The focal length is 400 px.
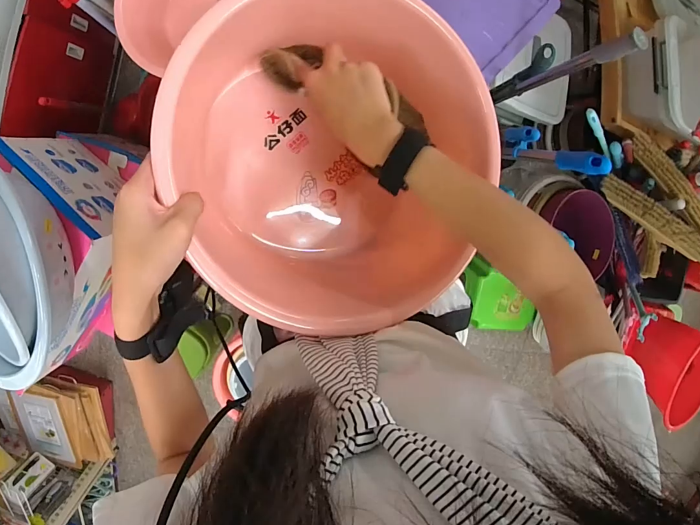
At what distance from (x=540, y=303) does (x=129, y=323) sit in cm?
33.3

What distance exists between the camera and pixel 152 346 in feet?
0.926

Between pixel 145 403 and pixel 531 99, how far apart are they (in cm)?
105.8

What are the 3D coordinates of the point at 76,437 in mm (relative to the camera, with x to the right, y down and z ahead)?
(-1033, 734, 1188)

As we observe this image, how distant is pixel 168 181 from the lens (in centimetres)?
28.0

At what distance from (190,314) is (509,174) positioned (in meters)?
0.900

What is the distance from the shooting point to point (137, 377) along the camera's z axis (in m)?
0.293

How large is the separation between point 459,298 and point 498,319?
955 mm

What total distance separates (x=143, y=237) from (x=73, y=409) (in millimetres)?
1402

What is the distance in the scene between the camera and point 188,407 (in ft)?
1.154

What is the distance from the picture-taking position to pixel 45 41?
689mm

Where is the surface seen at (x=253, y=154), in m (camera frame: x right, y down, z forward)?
(-0.106, -0.122, 0.426)

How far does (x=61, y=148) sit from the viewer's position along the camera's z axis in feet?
2.137

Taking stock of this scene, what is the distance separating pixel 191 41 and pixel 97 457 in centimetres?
169.0

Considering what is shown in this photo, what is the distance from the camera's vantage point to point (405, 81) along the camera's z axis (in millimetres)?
405

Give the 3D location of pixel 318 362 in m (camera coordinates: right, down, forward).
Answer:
(-0.024, 0.082, 0.319)

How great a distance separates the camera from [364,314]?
1.262 feet

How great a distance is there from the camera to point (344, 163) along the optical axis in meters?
0.473
